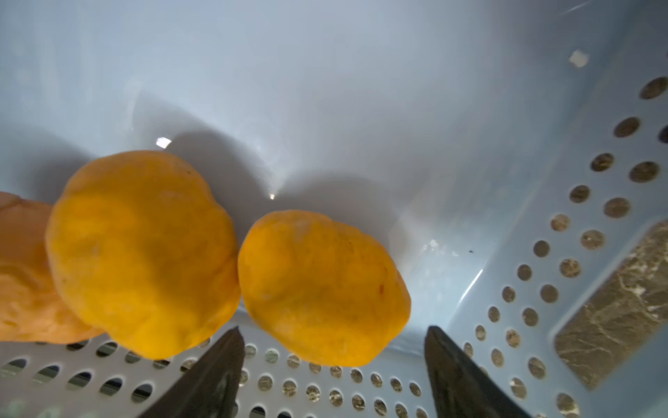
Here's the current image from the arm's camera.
How much do the fingers need to go left or right to get in line with the basket at [506, 173]?
0.094 m to the right

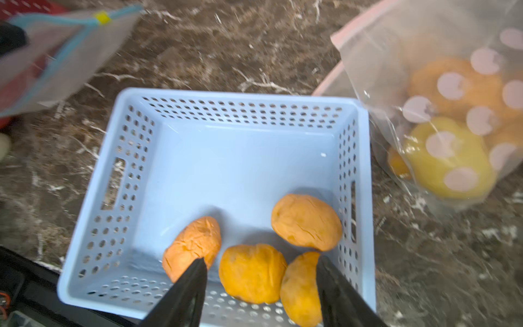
How much do the fingers need to go left or right to get in line with the dotted bag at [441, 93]?
0.173 m to the right

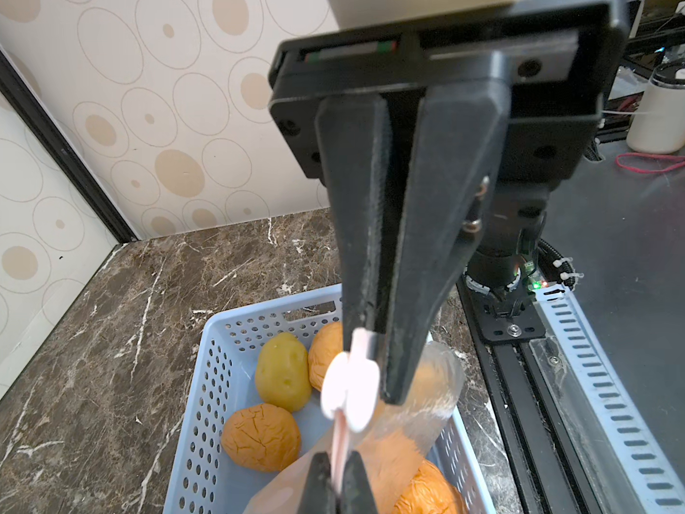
How much do the fingers need to go left or right to get in line with the white slider at [350, 389]?
0.004 m to the right

